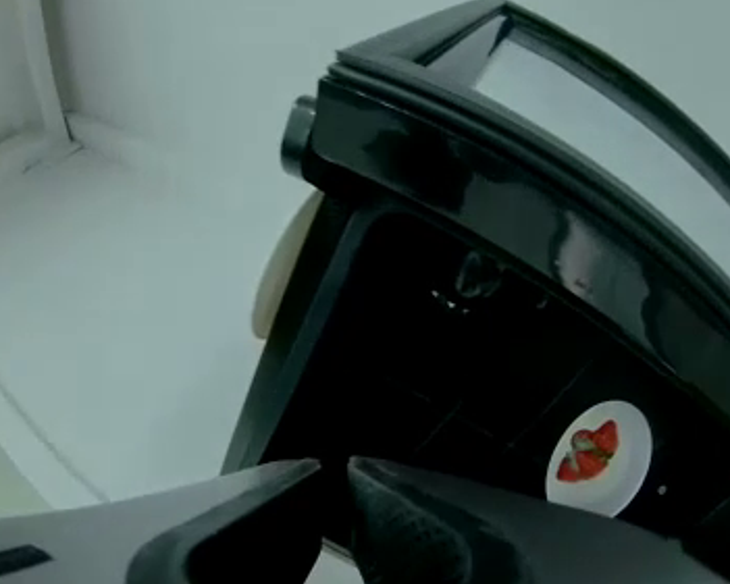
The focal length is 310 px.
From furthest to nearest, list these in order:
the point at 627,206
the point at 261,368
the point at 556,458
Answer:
the point at 556,458, the point at 261,368, the point at 627,206

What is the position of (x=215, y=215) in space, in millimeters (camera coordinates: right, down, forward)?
(-578, -305, 1127)

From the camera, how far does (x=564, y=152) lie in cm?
9.2

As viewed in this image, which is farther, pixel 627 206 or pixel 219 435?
pixel 219 435

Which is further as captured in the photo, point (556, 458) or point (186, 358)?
point (186, 358)

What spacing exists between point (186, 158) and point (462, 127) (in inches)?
48.40

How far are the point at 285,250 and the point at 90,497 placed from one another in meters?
0.801

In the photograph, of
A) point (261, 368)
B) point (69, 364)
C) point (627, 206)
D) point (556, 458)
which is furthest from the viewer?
point (69, 364)

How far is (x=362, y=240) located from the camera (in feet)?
0.575

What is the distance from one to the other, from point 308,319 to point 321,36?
29.82 inches

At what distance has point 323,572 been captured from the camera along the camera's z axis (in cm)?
52.9

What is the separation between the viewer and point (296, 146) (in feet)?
0.422

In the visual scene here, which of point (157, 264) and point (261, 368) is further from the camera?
point (157, 264)

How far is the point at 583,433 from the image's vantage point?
0.317 m

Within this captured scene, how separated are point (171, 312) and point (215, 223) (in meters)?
0.417

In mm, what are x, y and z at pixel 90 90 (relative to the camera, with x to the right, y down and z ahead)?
(-1197, -923, 971)

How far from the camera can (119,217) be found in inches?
39.01

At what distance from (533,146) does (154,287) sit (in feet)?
3.440

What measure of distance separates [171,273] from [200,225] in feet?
0.805

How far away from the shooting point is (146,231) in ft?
3.227

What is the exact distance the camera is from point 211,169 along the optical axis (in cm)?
100.4

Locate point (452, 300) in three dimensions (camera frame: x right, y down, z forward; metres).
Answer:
(0.065, 0.006, 0.228)

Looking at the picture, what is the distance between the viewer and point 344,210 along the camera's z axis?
172mm
